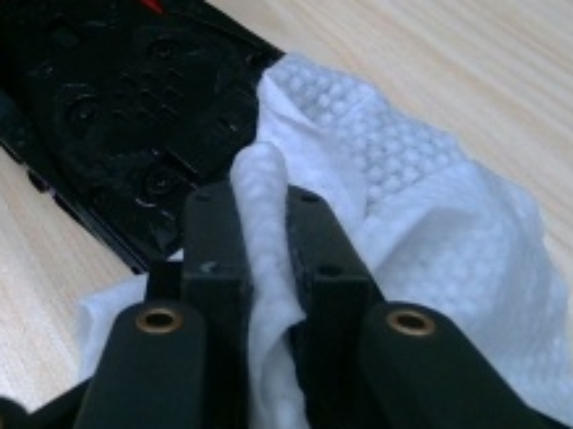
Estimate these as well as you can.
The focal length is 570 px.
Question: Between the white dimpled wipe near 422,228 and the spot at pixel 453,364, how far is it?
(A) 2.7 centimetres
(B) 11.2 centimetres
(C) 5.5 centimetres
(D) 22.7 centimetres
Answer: C

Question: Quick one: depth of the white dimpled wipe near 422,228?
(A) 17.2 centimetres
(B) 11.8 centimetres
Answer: B

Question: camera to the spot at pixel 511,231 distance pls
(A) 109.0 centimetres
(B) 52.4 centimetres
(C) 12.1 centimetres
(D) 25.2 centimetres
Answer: C

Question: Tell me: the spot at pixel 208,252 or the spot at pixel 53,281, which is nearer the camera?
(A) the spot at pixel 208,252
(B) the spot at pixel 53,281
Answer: A

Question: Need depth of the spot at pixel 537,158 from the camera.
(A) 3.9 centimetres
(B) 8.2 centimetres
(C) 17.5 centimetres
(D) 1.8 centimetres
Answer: C

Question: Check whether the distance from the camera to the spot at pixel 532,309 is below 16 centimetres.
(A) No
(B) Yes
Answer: B

